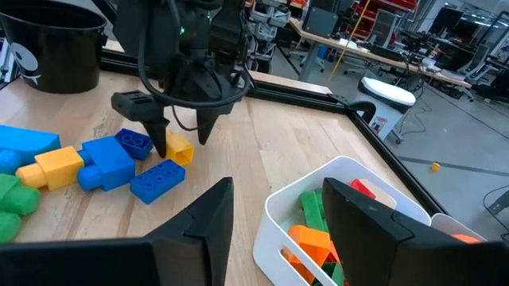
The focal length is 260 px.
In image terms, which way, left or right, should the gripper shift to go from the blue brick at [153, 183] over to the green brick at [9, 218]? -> left
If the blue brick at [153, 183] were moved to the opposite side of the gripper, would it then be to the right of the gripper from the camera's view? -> yes
